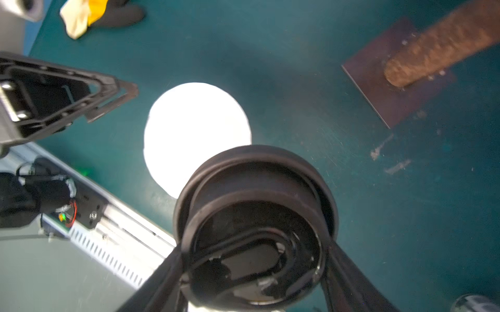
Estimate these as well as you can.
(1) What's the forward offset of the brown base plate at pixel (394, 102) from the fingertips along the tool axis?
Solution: 0.275 meters
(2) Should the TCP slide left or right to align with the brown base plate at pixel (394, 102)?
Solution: Right
